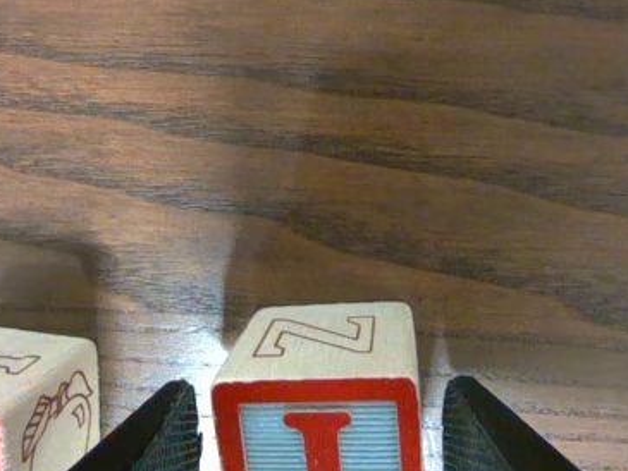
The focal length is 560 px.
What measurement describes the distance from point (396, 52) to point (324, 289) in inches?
1.79

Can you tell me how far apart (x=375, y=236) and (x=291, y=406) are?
0.038 metres

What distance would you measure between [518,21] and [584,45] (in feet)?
0.038

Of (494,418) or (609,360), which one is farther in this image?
(609,360)

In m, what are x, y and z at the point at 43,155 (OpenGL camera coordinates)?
(-0.053, 0.016, -0.109)

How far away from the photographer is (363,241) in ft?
0.343

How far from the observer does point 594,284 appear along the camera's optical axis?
101 mm

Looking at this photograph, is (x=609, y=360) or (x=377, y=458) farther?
(x=609, y=360)

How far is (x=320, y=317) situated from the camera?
0.327 feet

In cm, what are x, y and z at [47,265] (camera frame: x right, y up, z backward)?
(-5.4, -0.6, -11.4)

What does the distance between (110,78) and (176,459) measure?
68 millimetres

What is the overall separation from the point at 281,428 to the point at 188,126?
57 mm

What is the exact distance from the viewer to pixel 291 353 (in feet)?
0.280

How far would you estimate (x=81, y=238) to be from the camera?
11.2 centimetres

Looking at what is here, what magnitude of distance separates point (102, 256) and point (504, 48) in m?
0.085

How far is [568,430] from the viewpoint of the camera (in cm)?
10.7

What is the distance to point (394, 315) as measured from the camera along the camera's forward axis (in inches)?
3.89

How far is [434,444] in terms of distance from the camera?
4.39 inches

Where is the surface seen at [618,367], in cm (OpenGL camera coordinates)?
(5.6, -2.4, -10.4)

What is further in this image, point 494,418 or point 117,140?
point 117,140

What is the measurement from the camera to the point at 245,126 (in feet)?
0.337
